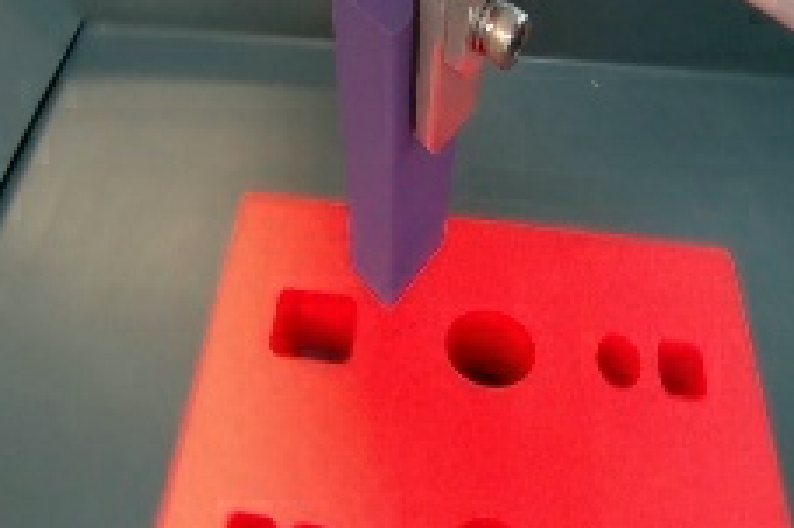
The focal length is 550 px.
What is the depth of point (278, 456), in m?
0.212
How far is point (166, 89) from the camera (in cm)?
37.0
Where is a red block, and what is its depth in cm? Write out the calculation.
Pixel: (578, 414)
Edge pixels: (187, 417), (764, 417)
Size in the image = 764 − 187 = 577 px
Actual size ≈ 22.8 cm
Depth = focal length × actual size ÷ size in the image = 550 × 22.8 ÷ 577 = 21.7 cm
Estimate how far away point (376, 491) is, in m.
0.205
